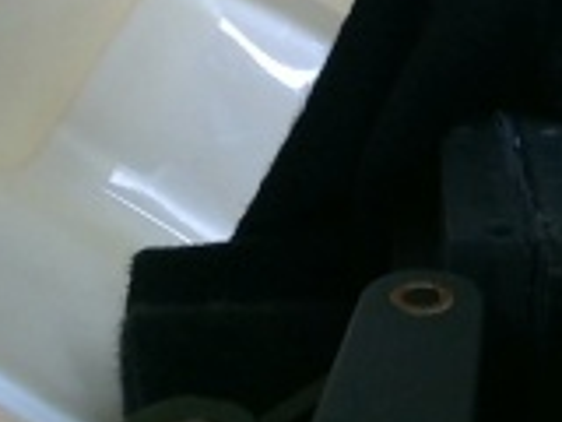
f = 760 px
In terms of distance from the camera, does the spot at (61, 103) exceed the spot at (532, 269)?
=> yes
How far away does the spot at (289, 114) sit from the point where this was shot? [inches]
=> about 6.2 in
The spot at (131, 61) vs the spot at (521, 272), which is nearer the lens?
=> the spot at (521, 272)
